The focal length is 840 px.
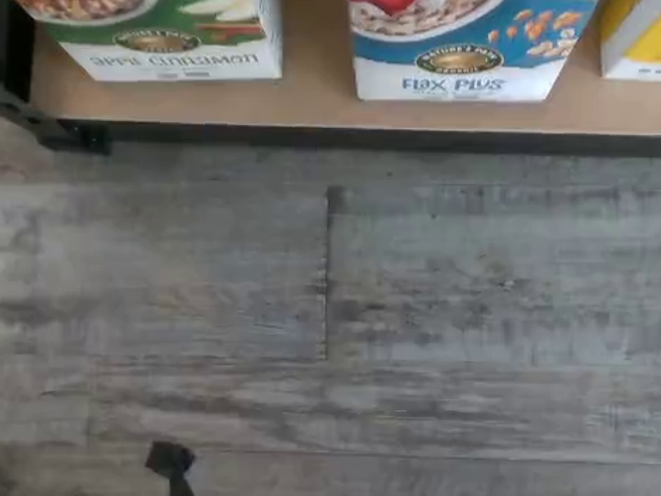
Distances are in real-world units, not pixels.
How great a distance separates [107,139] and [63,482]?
10.27 inches

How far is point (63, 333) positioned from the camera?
65.6 centimetres

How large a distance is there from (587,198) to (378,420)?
229 mm

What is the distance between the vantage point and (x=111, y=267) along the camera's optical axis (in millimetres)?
657

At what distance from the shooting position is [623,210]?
630mm

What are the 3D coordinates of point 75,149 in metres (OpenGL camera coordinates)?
(-0.195, 0.075, -0.657)

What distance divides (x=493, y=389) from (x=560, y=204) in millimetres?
148

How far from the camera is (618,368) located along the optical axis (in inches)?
24.38

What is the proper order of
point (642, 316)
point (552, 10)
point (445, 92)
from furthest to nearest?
point (642, 316) → point (445, 92) → point (552, 10)

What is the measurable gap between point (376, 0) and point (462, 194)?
0.246 m

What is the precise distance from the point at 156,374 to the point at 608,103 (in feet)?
1.247

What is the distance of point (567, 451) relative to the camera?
24.29 inches

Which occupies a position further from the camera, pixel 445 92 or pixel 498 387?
pixel 498 387

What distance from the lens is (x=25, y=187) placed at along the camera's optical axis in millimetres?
668

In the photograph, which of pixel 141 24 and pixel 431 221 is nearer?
pixel 141 24

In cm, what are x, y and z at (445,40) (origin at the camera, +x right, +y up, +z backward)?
(6.3, 11.3, -46.2)

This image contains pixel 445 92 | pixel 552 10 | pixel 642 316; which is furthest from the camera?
pixel 642 316

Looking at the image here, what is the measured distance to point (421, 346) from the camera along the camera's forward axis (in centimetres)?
63.1

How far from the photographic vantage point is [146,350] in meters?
0.649

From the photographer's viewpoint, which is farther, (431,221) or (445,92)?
(431,221)

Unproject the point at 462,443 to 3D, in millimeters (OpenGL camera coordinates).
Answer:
(98, -145, -623)

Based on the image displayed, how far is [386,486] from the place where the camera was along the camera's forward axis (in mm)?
625

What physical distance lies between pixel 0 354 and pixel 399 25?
0.410 metres
